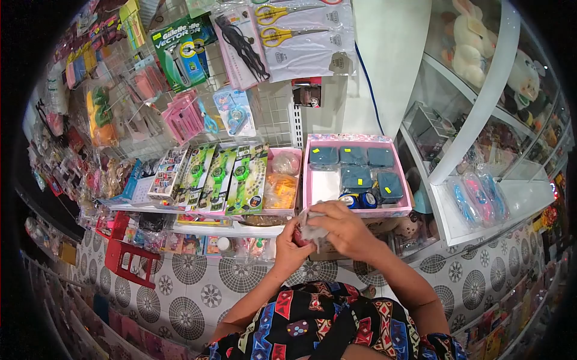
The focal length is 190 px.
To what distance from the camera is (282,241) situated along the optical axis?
35.7cm

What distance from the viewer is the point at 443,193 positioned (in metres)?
0.432

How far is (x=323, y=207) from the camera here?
0.332 m

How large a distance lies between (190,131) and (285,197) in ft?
1.325

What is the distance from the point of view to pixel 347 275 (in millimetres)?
1199

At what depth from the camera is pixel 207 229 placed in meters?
0.884

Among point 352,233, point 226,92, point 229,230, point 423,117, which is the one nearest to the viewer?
point 352,233

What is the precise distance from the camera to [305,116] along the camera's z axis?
0.712 m

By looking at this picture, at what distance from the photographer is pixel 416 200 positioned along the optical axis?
55.7cm

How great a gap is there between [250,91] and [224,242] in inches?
36.55

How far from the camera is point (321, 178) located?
24.15 inches

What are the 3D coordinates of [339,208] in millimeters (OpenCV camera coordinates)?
(73, 28, 320)

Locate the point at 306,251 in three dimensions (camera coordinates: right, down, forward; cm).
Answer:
(1.6, 11.4, 34.6)

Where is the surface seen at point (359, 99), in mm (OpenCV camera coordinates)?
(196, -298, 513)

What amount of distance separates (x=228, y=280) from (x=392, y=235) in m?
1.146

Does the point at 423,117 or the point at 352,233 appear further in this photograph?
the point at 423,117

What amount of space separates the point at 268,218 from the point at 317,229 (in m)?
0.583

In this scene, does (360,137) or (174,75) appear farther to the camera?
(360,137)

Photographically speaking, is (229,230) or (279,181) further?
(229,230)

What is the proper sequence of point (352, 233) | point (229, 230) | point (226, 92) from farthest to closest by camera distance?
1. point (229, 230)
2. point (226, 92)
3. point (352, 233)

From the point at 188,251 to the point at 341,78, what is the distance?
4.656 feet

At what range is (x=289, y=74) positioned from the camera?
0.403 m

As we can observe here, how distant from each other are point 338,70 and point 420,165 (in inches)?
16.36
